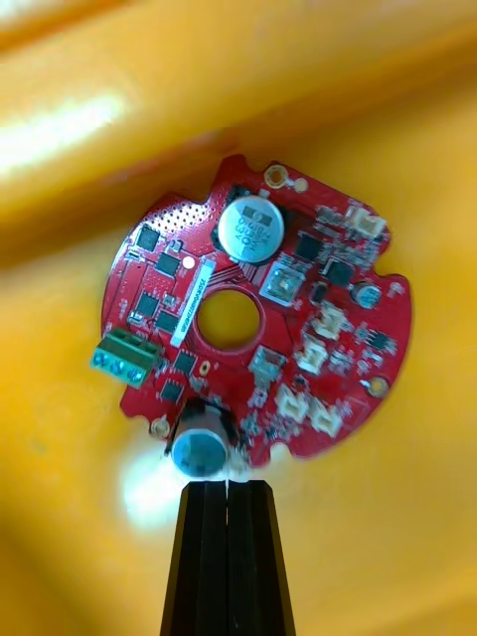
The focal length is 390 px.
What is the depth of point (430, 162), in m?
0.114
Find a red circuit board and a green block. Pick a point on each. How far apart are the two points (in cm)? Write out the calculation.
Red circuit board: at (179, 229), depth ~ 10.8 cm
Green block: at (129, 359), depth ~ 10.7 cm
Gap in the image plane ~ 3.8 cm
Depth gap = 10.8 - 10.7 = 0.1 cm
Straight-line distance = sqrt(gap in the image plane**2 + depth gap**2) = sqrt(3.8**2 + 0.1**2) = 3.8 cm
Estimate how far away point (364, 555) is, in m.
0.166
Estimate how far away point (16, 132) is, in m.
0.100
